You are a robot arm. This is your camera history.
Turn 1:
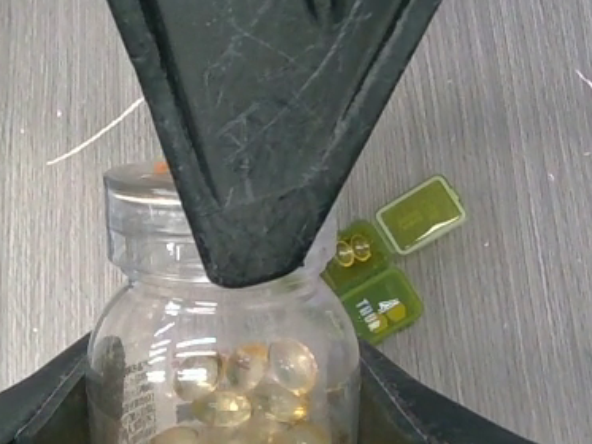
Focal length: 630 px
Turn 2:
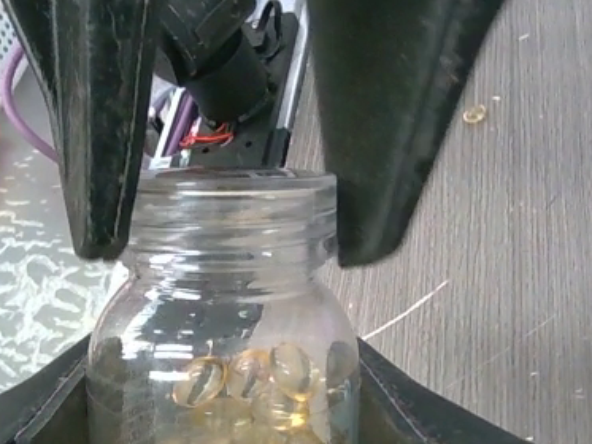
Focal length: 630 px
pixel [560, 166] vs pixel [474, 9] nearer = pixel [474, 9]
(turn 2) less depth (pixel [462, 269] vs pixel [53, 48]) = pixel [53, 48]
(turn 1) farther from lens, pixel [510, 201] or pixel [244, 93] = pixel [510, 201]
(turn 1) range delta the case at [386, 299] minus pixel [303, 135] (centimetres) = 23.1
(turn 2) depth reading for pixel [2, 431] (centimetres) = 8.0
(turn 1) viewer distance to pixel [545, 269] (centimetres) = 34.5
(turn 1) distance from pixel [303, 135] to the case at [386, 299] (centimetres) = 24.0
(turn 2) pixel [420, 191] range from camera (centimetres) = 10.8
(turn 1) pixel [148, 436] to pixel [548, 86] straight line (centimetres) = 34.2
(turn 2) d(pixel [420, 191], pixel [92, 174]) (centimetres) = 5.4
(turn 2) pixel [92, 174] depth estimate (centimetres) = 8.4
